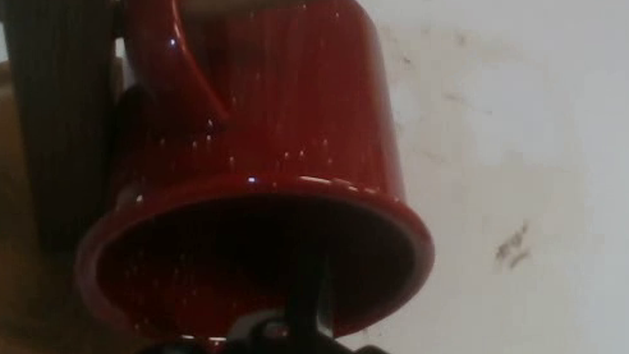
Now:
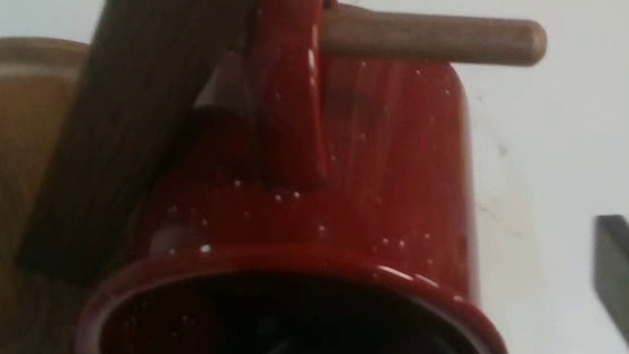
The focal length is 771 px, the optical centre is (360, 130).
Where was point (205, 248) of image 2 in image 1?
[139, 198]
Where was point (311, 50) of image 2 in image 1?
[175, 22]
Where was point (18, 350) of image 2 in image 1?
[61, 317]
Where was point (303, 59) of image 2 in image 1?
[170, 31]
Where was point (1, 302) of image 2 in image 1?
[38, 282]
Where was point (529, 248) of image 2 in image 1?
[499, 127]
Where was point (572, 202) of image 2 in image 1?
[534, 76]
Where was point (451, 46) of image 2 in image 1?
out of view
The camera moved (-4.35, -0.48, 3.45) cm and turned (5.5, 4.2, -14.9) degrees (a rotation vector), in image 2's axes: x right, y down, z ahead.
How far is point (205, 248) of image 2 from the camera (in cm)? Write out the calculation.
Match in image 1: (139, 198)
Lens distortion: small
Corrected for the turn = (139, 198) rotated by (-5.5, -4.2, 14.9) degrees = (54, 206)
Disparity in x = 54 − 205 = -151 px
Pixels from centre = 54 − 360 = -306 px
Depth = (focal length × move right − pixels from centre × move ahead) ÷ disparity = (771 × (-4.35) − (-306) × 3.45) ÷ (-151) = (-3353.85 − (-1055.7)) ÷ (-151) = -2298.15 ÷ (-151) = 15.2 cm
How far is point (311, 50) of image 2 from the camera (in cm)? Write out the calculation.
Match in image 1: (175, 22)
Lens distortion: small
Corrected for the turn = (175, 22) rotated by (-5.5, -4.2, 14.9) degrees = (142, 43)
Disparity in x = 142 − 311 = -169 px
Pixels from centre = 142 − 360 = -218 px
Depth = (focal length × move right − pixels from centre × move ahead) ÷ disparity = (771 × (-4.35) − (-218) × 3.45) ÷ (-169) = (-3353.85 − (-752.1)) ÷ (-169) = -2601.75 ÷ (-169) = 15.4 cm
